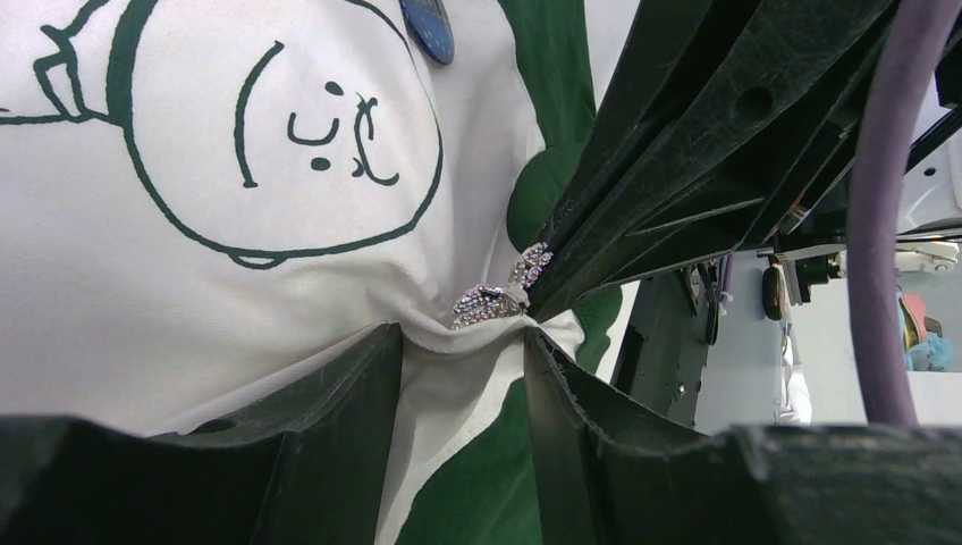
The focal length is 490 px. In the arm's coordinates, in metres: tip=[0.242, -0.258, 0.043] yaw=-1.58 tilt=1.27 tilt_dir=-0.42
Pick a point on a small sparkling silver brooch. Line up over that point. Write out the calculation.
Small sparkling silver brooch: pixel (497, 295)
Where the gripper would land: (386, 337)
Gap right in the picture ≈ 0.012 m
Gap up in the picture ≈ 0.012 m
Picture right, in the arm's axes = (cos(yaw), sin(yaw)) = (cos(-1.58), sin(-1.58)) = (-0.009, -1.000)
Picture up, in the arm's axes = (-sin(yaw), cos(yaw)) = (1.000, -0.009)
Move = gap right × picture right + gap up × picture up = 0.012 × (-0.009, -1.000) + 0.012 × (1.000, -0.009) = (0.012, -0.012) m
Goal = tip + move = (0.242, -0.258) + (0.012, -0.012) = (0.254, -0.270) m
Distance to move = √(0.012² + (-0.012)²) = 0.017 m
Already lined up (within 0.02 m)? 0.017 < 0.02, so yes
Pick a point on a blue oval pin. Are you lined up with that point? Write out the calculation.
Blue oval pin: pixel (429, 28)
Where the gripper would land: (386, 337)
Gap right in the picture ≈ 0.009 m
Gap up in the picture ≈ 0.121 m
Picture right, in the arm's axes = (cos(yaw), sin(yaw)) = (cos(-1.58), sin(-1.58)) = (-0.009, -1.000)
Picture up, in the arm's axes = (-sin(yaw), cos(yaw)) = (1.000, -0.009)
Move = gap right × picture right + gap up × picture up = 0.009 × (-0.009, -1.000) + 0.121 × (1.000, -0.009) = (0.121, -0.010) m
Goal = tip + move = (0.242, -0.258) + (0.121, -0.010) = (0.363, -0.268) m
Distance to move = √(0.121² + (-0.010)²) = 0.121 m
Lined up (within 0.02 m)? 0.121 ≥ 0.02, so no
